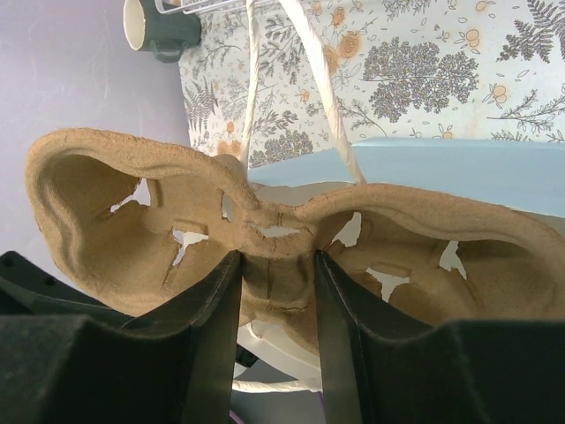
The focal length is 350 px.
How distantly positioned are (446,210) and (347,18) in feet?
1.262

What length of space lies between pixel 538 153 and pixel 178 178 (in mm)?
309

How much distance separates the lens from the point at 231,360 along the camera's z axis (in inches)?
4.36

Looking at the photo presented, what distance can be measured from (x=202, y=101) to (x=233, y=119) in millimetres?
102

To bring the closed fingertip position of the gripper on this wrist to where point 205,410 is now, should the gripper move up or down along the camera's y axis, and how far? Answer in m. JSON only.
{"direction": "down", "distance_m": 0.024}

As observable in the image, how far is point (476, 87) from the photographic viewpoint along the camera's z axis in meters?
0.336

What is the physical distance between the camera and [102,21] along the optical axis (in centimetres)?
63.7

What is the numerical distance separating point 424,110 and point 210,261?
1.022 feet

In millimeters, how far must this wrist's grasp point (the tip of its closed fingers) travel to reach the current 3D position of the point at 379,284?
47

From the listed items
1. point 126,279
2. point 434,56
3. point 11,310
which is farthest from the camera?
point 434,56

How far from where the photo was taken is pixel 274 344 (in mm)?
169

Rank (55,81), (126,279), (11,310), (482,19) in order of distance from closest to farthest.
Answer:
(126,279) < (11,310) < (482,19) < (55,81)

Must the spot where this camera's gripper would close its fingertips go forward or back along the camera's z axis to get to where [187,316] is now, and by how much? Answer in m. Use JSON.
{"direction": "back", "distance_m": 0.069}

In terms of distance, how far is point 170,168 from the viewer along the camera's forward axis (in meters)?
0.131

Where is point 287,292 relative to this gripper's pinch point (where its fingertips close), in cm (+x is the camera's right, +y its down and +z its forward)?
(0.3, 1.4, 0.0)

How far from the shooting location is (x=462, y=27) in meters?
0.333

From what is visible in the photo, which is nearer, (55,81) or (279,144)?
(279,144)

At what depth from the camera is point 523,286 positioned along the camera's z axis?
0.128 metres

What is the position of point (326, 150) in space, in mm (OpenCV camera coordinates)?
(60, -90, 479)

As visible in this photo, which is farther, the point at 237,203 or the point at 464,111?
the point at 464,111

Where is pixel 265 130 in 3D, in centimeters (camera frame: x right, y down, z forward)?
(-2.9, -13.9, 56.5)

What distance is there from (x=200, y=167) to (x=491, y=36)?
0.329 metres

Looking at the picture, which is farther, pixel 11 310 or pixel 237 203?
pixel 11 310

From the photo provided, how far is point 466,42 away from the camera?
1.091 feet

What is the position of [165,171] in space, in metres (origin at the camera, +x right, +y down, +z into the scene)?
(-0.045, -0.017, 0.133)

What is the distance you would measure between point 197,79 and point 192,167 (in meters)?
0.611

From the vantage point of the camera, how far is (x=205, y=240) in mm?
174
